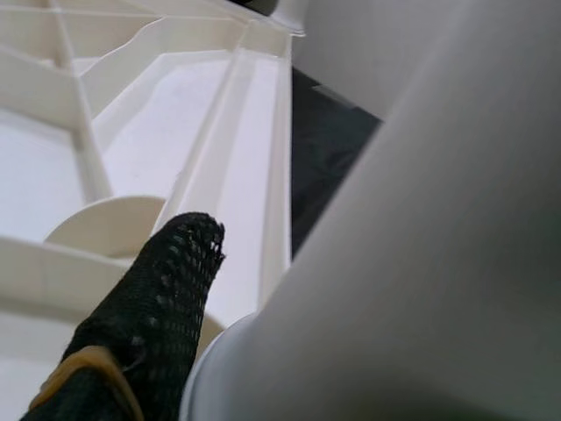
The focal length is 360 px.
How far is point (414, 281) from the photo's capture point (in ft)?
0.231

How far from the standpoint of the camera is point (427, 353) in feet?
0.208

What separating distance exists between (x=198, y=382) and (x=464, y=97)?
0.084m

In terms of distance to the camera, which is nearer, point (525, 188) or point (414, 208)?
point (525, 188)

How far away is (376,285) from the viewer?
77mm

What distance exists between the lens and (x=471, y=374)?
0.069m

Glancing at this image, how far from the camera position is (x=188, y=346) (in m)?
0.065

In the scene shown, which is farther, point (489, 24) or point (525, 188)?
point (489, 24)

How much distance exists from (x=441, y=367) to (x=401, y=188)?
2.03 inches

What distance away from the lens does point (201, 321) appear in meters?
0.071

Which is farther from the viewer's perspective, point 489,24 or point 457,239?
point 489,24

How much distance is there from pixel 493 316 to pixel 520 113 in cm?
4.5

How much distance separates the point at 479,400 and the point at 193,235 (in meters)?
0.066

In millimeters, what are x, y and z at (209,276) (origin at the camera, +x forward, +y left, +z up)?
(82, 16, -16)

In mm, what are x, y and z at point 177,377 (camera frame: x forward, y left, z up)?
(61, 17, -29)

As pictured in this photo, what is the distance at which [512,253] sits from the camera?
55 mm

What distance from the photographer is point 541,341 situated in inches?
2.22

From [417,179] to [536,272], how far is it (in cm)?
4.6

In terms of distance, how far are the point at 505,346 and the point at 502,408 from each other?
0.75 inches

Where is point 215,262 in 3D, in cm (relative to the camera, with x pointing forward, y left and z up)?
(9.0, 1.6, -1.4)

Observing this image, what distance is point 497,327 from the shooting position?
0.079 metres
